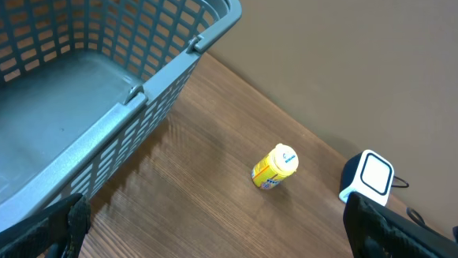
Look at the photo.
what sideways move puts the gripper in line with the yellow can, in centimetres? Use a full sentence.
I need to move sideways to line up with the yellow can, and the move is 10.9 centimeters to the right.
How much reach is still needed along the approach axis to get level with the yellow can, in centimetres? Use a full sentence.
Moving straight along its axis, the tool tip reaches the level of the yellow can after 30.9 centimeters.
